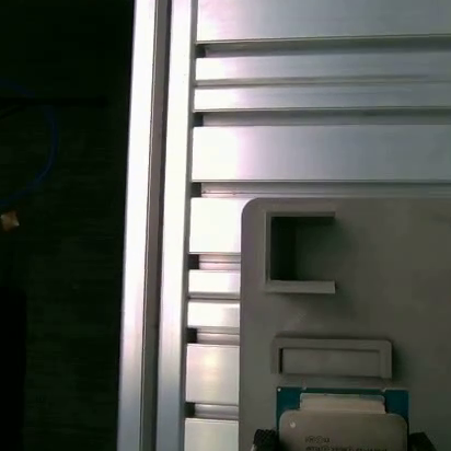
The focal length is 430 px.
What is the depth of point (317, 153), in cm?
23.3
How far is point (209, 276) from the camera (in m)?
0.23
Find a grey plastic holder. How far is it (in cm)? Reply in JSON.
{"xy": [323, 357], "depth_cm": 20.9}
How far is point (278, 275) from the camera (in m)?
0.20
